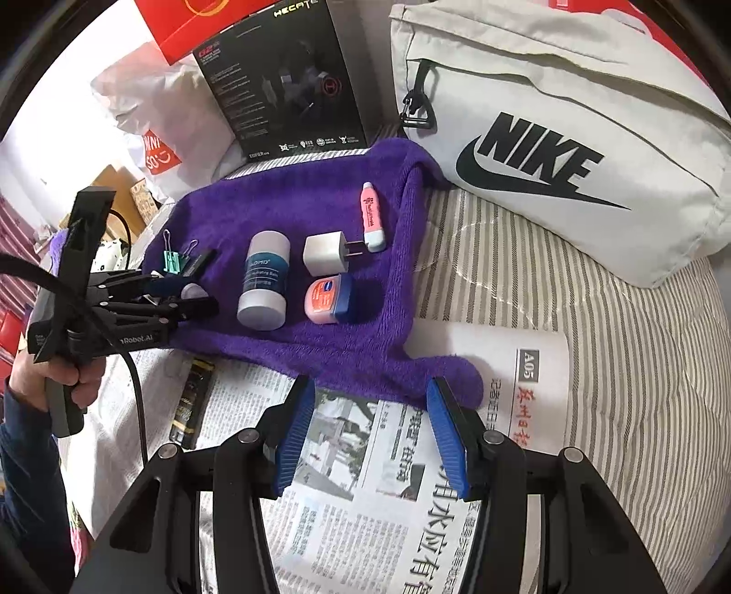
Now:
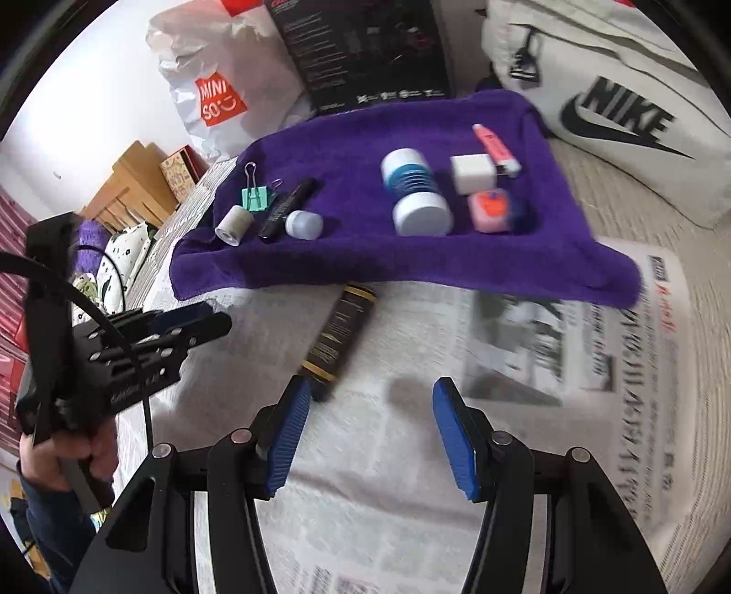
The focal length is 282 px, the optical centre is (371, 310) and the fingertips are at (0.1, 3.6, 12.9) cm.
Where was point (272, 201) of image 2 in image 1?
[184, 266]
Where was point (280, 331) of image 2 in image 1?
[166, 390]
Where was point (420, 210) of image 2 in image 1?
[250, 309]
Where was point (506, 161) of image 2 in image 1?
[371, 233]
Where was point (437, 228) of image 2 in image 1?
[269, 323]
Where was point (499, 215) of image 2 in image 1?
[325, 309]
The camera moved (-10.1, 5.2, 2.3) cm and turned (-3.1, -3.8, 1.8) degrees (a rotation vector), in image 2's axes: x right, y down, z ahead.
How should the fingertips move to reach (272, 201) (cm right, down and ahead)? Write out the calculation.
In image 1: (184, 266)
Lens distortion: too large to triangulate
Depth by eye ≈ 26.4 cm
Right of the camera ≈ -10.4 cm
Down from the camera ≈ -11.3 cm
From the fingertips = (right, down, depth) - fingertips = (-10.4, -11.3, 26.4) - (0.1, 3.6, 12.9) = (-10.5, -14.9, 13.5) cm
Is that point where the fingertips would close? no
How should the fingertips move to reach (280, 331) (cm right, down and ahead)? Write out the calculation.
In image 1: (166, 390)
Lens distortion: too large to triangulate
Depth by eye ≈ 19.5 cm
Right of the camera ≈ -6.6 cm
Down from the camera ≈ 1.5 cm
From the fingertips = (right, down, depth) - fingertips = (-6.6, 1.5, 19.5) - (0.1, 3.6, 12.9) = (-6.7, -2.1, 6.6) cm
Is that point where the fingertips would close? no
